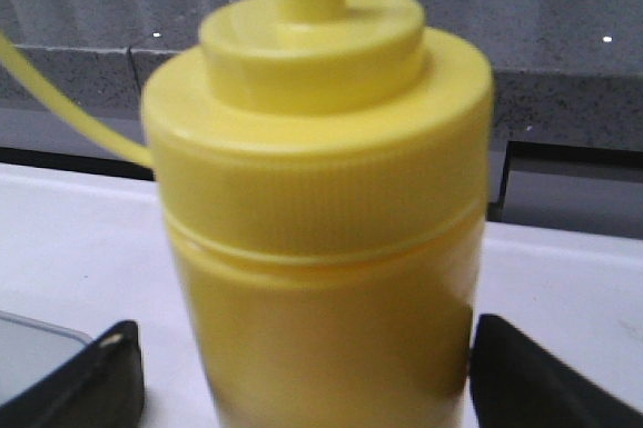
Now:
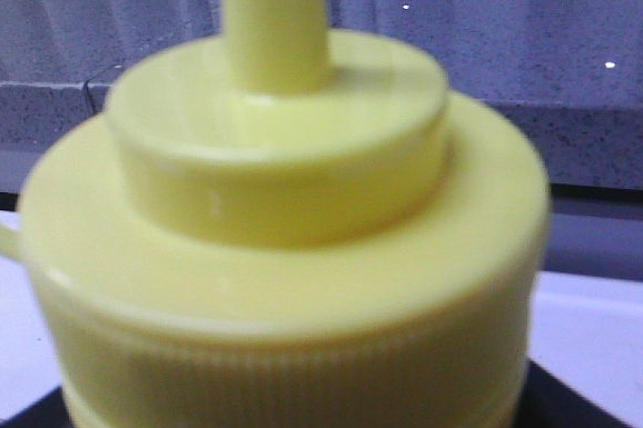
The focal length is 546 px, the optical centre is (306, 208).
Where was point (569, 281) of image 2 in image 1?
[563, 237]
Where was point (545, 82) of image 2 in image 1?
[547, 53]
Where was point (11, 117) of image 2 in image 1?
[59, 79]
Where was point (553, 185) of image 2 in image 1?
[552, 144]
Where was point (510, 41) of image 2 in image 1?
[518, 18]
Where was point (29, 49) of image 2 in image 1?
[72, 19]
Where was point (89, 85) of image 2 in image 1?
[132, 50]
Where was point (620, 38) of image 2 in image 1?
[620, 16]
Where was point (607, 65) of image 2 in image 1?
[605, 39]
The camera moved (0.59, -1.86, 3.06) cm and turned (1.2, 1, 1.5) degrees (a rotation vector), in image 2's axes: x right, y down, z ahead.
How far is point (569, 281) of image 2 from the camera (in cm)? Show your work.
Same point in image 1: (563, 237)
Lens distortion: small
With the camera's turn undone = (563, 237) rotated by (-1.2, -1, -1.5) degrees = (553, 242)
Parallax in y = 242 - 281 = -39 px
Pixels from centre = 242 - 208 = 34 px
Depth = (focal length * move down - pixels from centre * move ahead) / parallax = (546 * (-1.86) - 34 * 3.06) / (-39) = (-1015.56 - 104.04) / (-39) = -1119.6 / (-39) = 28.7 cm
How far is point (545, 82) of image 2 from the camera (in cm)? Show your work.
Same point in image 1: (547, 53)
Lens distortion: small
With the camera's turn undone = (547, 53) rotated by (-1.2, -1, -1.5) degrees = (530, 60)
Parallax in y = 60 - 82 = -22 px
Pixels from centre = 60 - 208 = -148 px
Depth = (focal length * move down - pixels from centre * move ahead) / parallax = (546 * (-1.86) - (-148) * 3.06) / (-22) = (-1015.56 - (-452.88)) / (-22) = -562.68 / (-22) = 25.6 cm
